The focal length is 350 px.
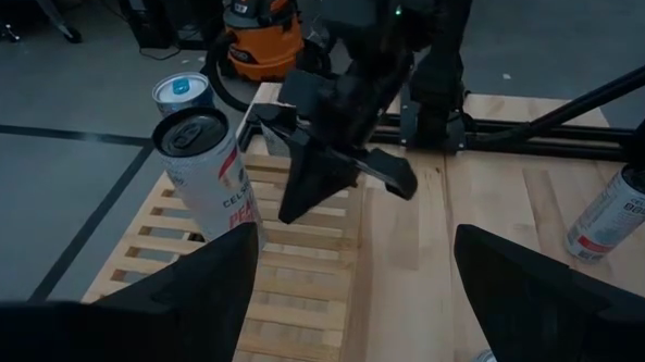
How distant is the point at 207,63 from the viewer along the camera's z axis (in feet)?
7.477

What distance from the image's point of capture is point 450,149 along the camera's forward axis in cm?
66.7

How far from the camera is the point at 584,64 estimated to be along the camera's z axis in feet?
7.905

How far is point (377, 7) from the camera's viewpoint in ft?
0.870

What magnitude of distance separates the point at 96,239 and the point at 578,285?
78.04 inches

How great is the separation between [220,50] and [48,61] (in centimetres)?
170.2

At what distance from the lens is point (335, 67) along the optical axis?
261.8cm

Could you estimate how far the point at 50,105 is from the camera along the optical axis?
8.155 feet

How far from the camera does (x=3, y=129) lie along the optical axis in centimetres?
232.8

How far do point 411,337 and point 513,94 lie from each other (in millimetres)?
2249

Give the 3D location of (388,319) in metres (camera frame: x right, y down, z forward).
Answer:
(0.091, 0.189, 0.476)

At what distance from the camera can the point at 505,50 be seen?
2601mm

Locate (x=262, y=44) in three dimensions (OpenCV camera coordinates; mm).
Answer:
(-375, -862, 2226)

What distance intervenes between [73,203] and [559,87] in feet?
9.757

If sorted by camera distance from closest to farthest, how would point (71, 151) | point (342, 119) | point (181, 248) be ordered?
point (342, 119) < point (181, 248) < point (71, 151)

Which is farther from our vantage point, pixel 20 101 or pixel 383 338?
pixel 20 101

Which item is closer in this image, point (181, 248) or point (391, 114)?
point (181, 248)
